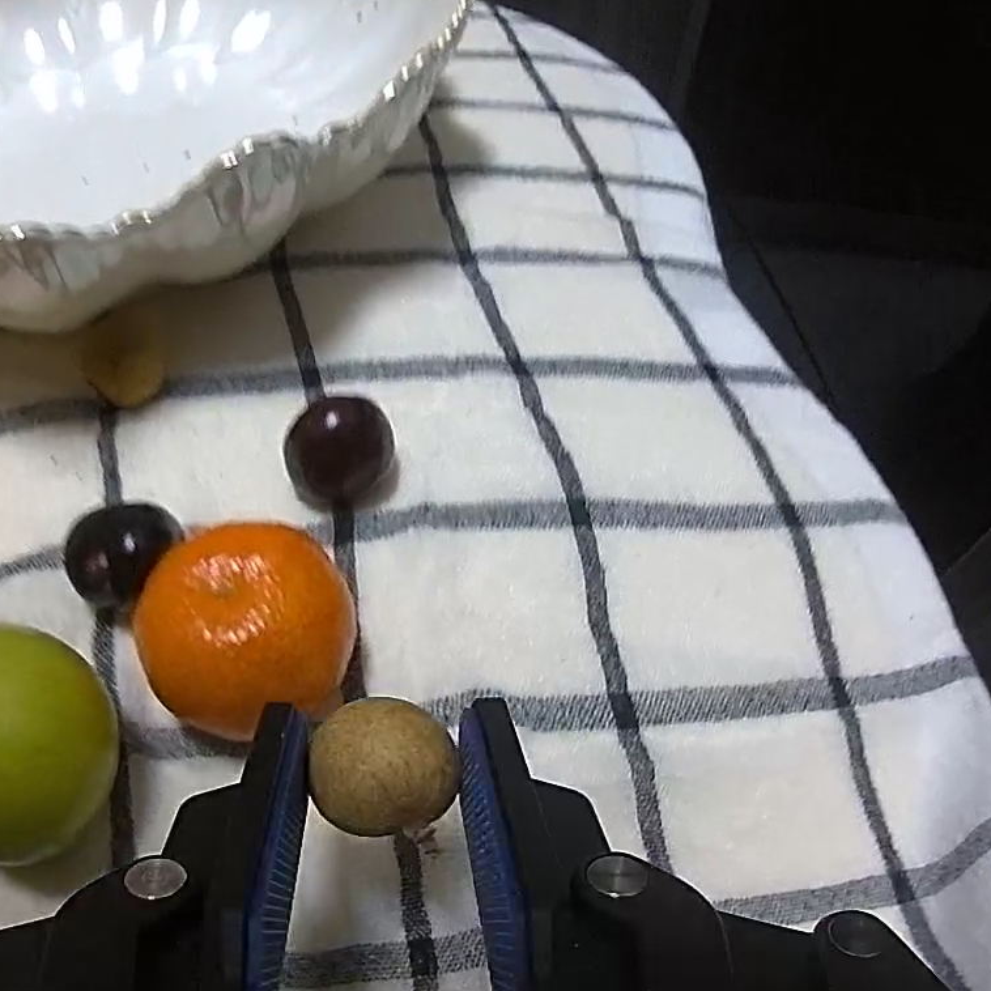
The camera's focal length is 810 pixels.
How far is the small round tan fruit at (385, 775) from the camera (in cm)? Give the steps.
Actual size ≈ 2.0 cm
Edges: (385, 697), (385, 836)
Size in pixels = 836 - 697 = 139 px
Distance = focal length × actual size / size in pixels = 810 × 2.0 / 139 = 11.7 cm
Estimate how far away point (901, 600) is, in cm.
19.2
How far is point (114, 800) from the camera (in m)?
0.16
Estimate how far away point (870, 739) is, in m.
0.17
